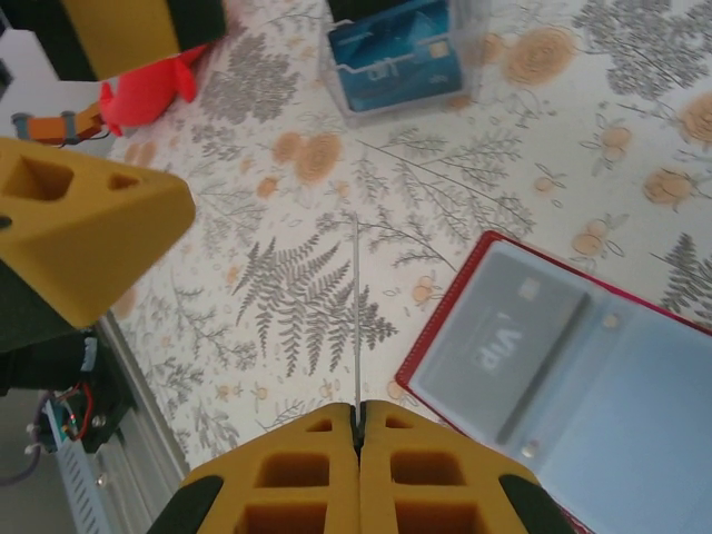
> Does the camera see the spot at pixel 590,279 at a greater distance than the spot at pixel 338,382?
No.
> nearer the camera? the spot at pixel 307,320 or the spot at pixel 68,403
spot at pixel 307,320
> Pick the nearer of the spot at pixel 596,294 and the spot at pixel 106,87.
spot at pixel 596,294
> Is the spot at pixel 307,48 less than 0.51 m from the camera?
Yes.
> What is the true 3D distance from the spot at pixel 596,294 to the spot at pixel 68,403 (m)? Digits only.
0.493
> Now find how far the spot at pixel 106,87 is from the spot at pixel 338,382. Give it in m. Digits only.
0.500
